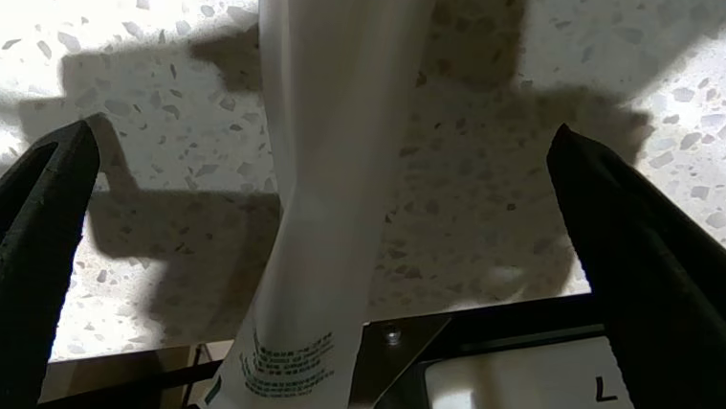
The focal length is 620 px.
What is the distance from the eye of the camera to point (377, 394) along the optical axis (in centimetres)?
31.4

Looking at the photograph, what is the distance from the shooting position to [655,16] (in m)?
0.125

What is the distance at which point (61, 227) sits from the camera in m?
0.113

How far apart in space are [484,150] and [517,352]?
0.658 ft

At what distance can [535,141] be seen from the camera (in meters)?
0.139

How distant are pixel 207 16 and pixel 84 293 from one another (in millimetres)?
83

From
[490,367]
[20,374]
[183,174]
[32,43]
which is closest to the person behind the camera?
[20,374]

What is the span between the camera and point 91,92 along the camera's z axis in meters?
0.124

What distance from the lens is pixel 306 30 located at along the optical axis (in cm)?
10.6

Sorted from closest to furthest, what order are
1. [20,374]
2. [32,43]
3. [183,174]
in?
[20,374] < [32,43] < [183,174]

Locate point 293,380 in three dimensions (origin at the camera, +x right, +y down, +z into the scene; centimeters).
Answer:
(-1.6, 4.0, 14.1)

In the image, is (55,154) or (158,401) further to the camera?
(158,401)

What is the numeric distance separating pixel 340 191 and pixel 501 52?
1.64 inches

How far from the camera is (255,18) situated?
12.0 centimetres

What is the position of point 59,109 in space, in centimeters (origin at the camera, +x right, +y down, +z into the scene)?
(-6.5, -2.0, 12.5)

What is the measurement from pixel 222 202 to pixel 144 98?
3.1 cm

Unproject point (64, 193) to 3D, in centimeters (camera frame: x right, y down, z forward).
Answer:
(-5.8, -0.2, 11.4)

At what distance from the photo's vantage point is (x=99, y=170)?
0.135 m

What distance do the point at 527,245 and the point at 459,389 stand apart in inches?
6.98

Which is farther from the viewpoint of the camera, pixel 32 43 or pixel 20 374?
pixel 32 43

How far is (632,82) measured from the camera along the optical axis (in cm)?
13.3

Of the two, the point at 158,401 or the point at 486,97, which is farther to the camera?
the point at 158,401
